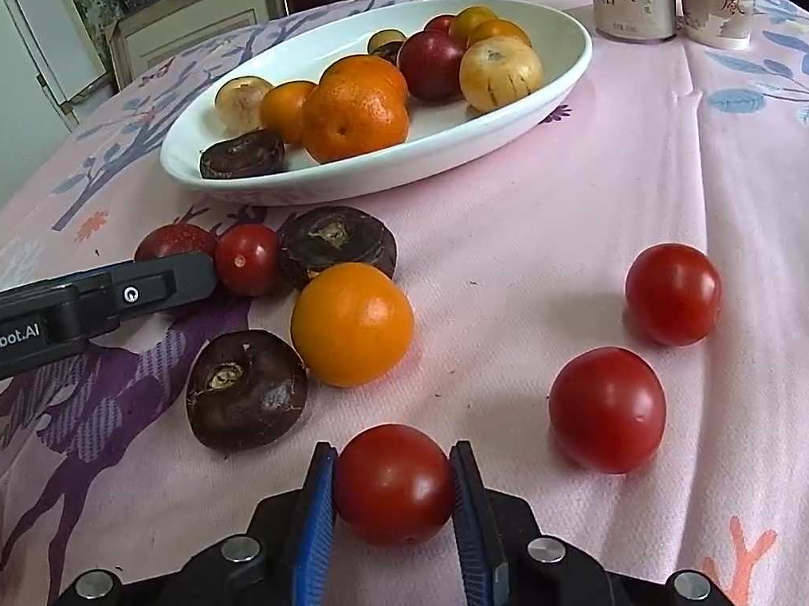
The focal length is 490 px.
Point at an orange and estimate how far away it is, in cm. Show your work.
Location: (353, 321)
Opposite edges: (307, 368), (393, 283)
Size in the image = √((393 − 307)² + (368 − 283)²) = 121 px
Physical size ≈ 3.5 cm
Depth = focal length × physical size ÷ size in the image = 490 × 3.5 ÷ 121 = 14.2 cm
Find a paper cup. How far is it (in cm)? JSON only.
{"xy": [730, 5], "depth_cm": 21.5}
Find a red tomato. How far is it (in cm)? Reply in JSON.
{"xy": [606, 400], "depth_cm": 10.4}
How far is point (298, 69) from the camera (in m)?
0.33
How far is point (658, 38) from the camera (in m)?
0.27
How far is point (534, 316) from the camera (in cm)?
15.5
